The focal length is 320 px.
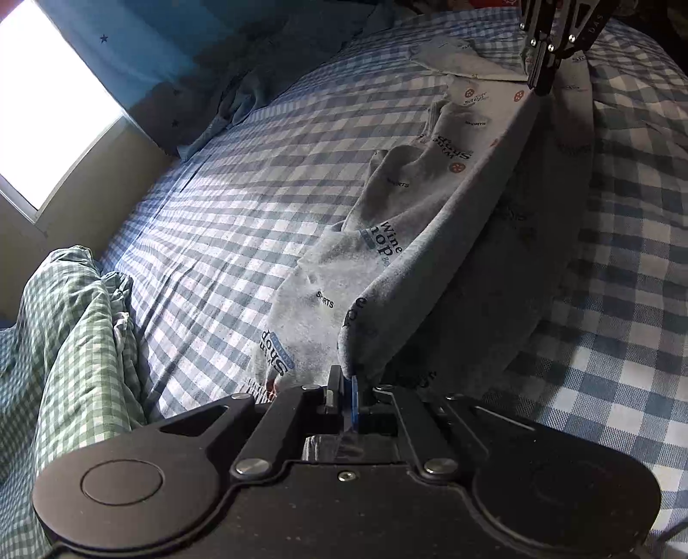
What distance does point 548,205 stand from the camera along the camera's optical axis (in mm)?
222

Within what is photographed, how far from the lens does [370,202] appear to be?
0.942ft

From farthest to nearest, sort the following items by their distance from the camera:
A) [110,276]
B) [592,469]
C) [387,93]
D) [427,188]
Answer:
[110,276]
[387,93]
[427,188]
[592,469]

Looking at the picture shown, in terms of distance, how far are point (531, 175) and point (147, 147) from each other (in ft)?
3.730

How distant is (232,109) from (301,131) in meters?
0.487

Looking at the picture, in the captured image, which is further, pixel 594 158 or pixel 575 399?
pixel 594 158

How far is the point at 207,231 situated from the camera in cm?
48.6

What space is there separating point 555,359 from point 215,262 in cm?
41.1

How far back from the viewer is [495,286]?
0.205m

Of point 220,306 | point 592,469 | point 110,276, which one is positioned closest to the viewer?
point 592,469

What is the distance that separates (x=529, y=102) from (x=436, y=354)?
23.5 centimetres

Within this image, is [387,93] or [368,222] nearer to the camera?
[368,222]

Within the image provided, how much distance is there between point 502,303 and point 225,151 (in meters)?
0.750

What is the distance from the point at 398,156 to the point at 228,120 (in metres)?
0.773

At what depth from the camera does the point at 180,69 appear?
33.40 inches

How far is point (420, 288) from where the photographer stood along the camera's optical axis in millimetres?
169

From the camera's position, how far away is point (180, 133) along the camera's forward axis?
949mm

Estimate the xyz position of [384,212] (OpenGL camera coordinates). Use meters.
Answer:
(0.033, 0.077, -0.284)

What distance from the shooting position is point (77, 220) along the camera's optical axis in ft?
2.461

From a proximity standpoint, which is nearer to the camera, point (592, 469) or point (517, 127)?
point (592, 469)

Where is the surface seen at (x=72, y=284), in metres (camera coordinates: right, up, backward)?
(-0.476, 0.023, -0.402)

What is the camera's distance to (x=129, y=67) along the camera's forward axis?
2.355ft

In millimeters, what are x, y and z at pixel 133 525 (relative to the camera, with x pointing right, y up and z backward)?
(-36, -38, -34)
